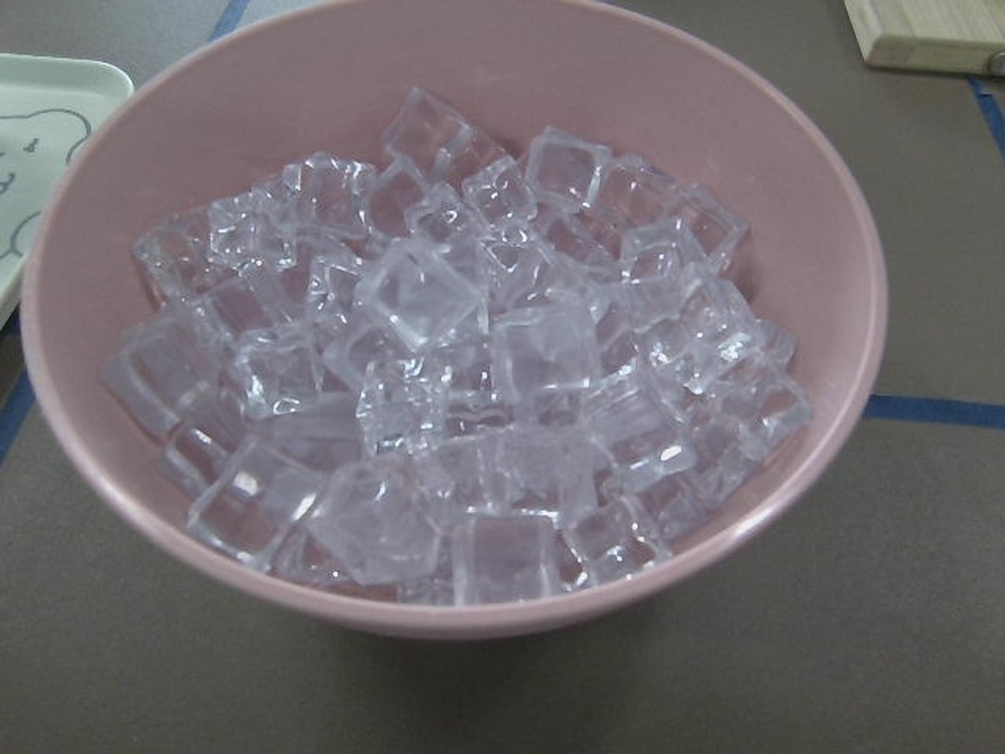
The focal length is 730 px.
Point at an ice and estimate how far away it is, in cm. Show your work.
Pixel: (245, 511)
Edge pixels: (220, 478), (288, 528)
Apparent size = √((288 - 220)² + (528 - 478)²) = 84 px
Real size ≈ 1.9 cm
Distance from the camera = focal length × real size / apparent size = 730 × 1.9 / 84 = 16.5 cm
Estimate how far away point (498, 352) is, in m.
0.194
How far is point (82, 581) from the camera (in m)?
0.220
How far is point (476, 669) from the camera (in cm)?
20.9
